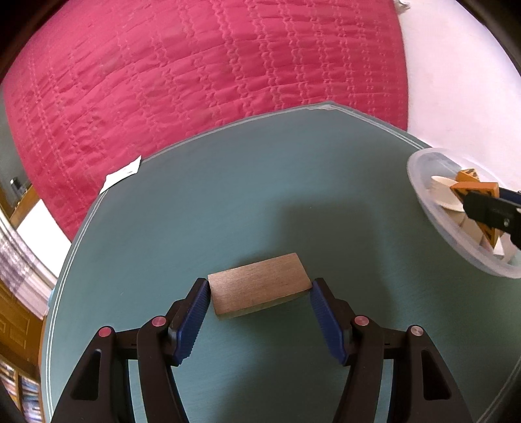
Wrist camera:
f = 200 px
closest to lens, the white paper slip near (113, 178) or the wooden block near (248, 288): wooden block
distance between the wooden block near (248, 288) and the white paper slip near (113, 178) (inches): 23
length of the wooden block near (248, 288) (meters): 0.06
